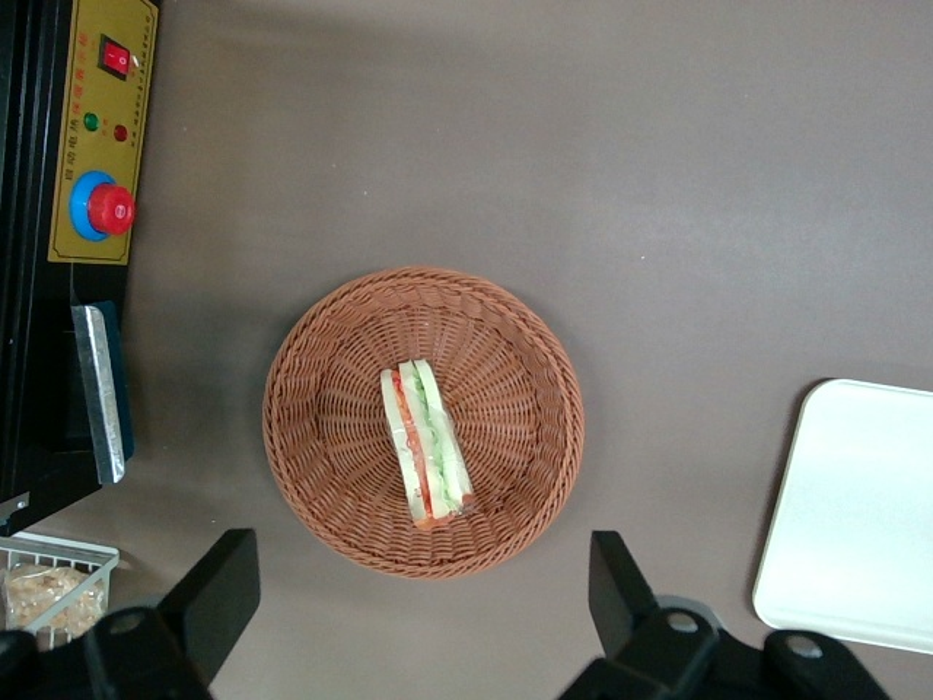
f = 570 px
### If the basket located at 506,379 rested centered on top of the sandwich, would it hide the sandwich from a camera looking straight down?
yes

### Suppose a gap were cut just big enough for the sandwich to drop through. Could the basket located at 506,379 be dropped through it?
no

